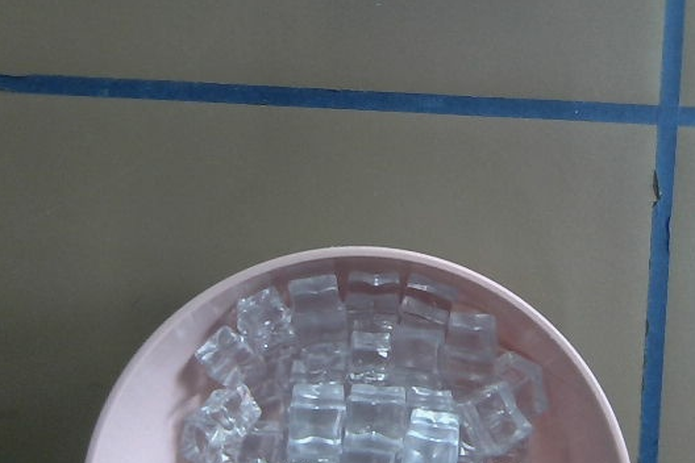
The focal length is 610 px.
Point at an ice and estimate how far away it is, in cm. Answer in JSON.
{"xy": [377, 409], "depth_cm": 26.3}
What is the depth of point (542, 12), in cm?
31.4
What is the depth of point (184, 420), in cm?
27.0
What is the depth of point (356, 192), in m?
0.316
